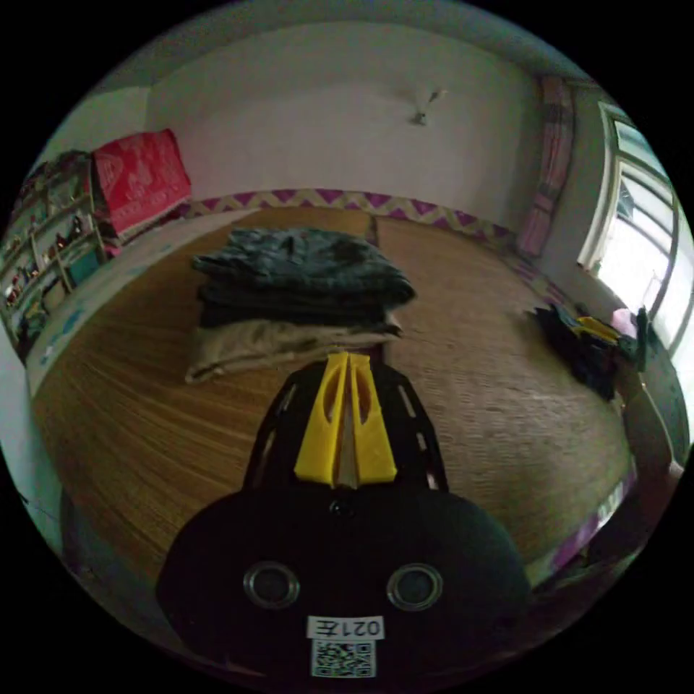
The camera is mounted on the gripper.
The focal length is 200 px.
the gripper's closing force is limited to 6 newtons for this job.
> camera to the woven mat located at <470, 404> distance pls
369 mm
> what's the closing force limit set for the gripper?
the closing force limit is 6 newtons.
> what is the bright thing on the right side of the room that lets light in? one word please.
window
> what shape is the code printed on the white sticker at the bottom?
the code is square.
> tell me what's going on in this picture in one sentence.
a black gripper with yellow fingers is held over a bed covered with woven mats, facing a stack of folded clothes in a room with shelves and a window.
